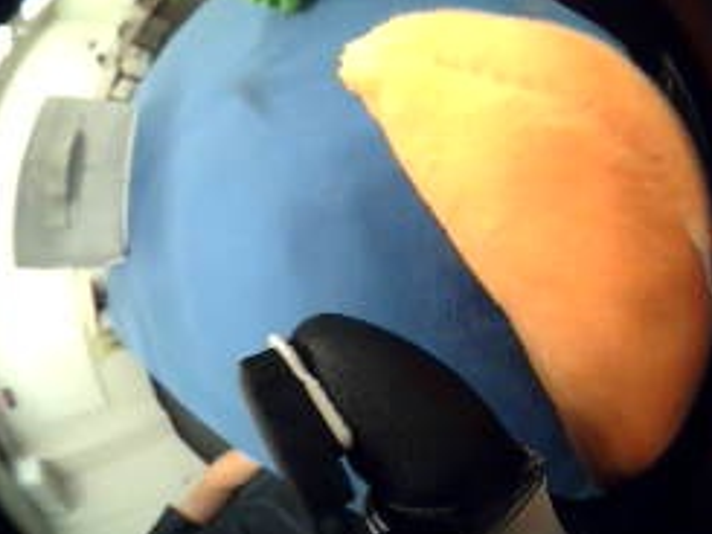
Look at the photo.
Using depth, how far is the spot at pixel (x=263, y=181) from the spot at pixel (x=402, y=253)?
(A) 1.2 inches
(B) 2.5 inches
(C) 1.7 inches
(D) 3.6 inches
(B)

6 inches: is the spot at pixel (x=201, y=178) farther than that from the camera?
(A) No
(B) Yes
(A)

What distance is the spot at pixel (x=216, y=233) from the camera at?
(A) 3.9 inches
(B) 8.2 inches
(A)

What's the distance from my viewpoint to the spot at pixel (x=167, y=309)?
(A) 3.1 inches
(B) 5.5 inches
(B)

